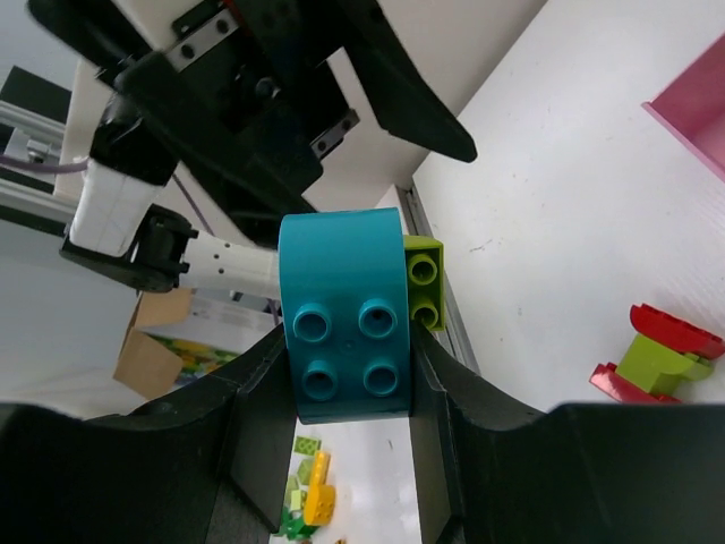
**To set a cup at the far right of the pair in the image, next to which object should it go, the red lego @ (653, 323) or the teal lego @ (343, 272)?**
The red lego

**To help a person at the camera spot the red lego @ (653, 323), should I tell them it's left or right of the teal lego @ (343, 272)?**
Right

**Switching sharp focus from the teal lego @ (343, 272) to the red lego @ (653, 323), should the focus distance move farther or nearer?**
Farther

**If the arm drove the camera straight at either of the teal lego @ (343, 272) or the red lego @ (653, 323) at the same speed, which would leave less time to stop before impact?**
The teal lego

